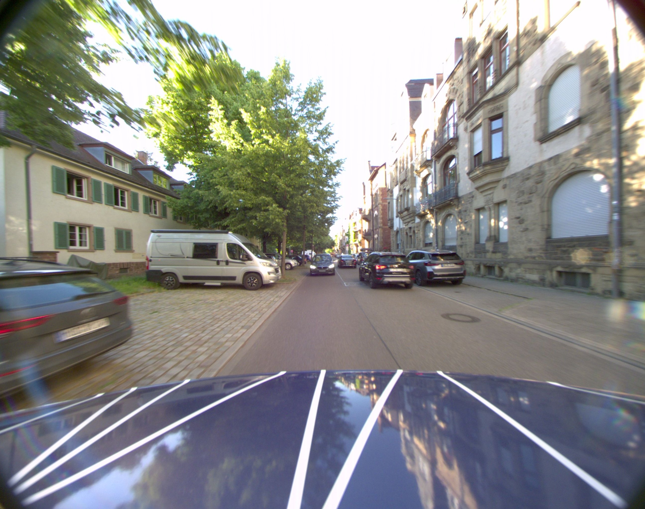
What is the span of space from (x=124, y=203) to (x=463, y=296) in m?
24.6

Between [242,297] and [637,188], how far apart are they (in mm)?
11942

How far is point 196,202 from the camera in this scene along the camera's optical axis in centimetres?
1593

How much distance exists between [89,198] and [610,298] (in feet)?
75.3

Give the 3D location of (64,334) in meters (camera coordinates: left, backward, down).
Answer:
(2.71, -2.37, 0.81)

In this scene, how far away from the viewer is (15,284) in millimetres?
2409

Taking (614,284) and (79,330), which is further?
(614,284)

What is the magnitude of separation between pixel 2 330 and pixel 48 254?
39.0 feet

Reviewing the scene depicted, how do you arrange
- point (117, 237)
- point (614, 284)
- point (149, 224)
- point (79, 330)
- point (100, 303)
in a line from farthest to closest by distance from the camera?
point (149, 224) → point (117, 237) → point (614, 284) → point (100, 303) → point (79, 330)

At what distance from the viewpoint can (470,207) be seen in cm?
1256

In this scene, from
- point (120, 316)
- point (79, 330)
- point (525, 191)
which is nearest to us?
point (79, 330)

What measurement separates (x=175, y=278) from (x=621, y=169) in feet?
48.7

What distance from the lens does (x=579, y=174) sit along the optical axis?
715 centimetres

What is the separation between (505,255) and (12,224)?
2165cm

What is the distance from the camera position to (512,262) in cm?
978

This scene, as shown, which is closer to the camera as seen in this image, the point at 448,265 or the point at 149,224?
the point at 448,265

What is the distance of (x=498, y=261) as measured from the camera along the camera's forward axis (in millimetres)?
10559

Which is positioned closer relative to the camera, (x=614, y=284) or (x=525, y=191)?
(x=614, y=284)

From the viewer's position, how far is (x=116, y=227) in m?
14.6

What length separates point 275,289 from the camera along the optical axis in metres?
10.5

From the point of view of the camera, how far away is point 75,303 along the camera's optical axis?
2700mm

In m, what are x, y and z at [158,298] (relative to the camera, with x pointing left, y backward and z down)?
(6.01, -8.25, 1.52)

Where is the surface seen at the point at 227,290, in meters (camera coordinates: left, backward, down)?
(4.21, -9.92, 1.48)
